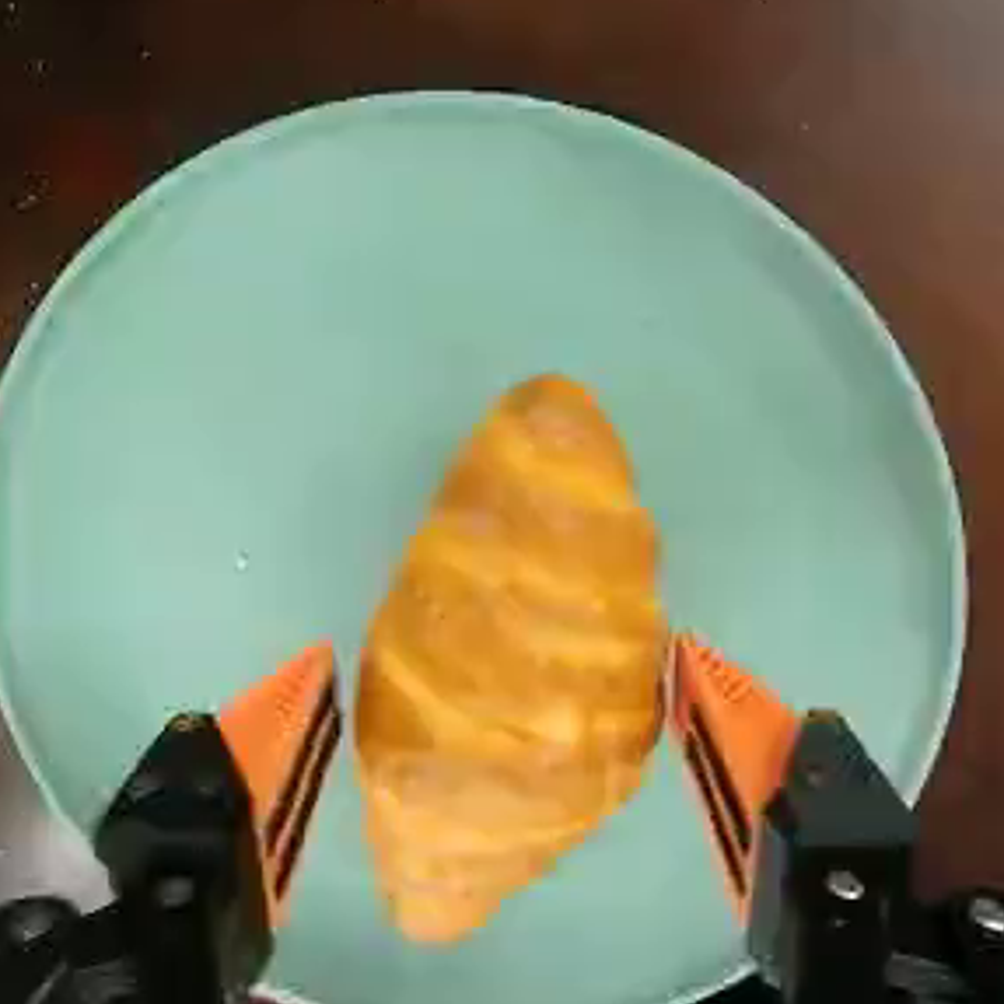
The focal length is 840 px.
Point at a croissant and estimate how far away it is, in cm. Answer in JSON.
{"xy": [522, 610], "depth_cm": 16.2}
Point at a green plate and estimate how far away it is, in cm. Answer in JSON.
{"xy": [180, 365], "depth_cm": 20.7}
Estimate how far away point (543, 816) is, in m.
0.169
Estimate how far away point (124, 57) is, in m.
0.210
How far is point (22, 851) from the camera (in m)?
0.271
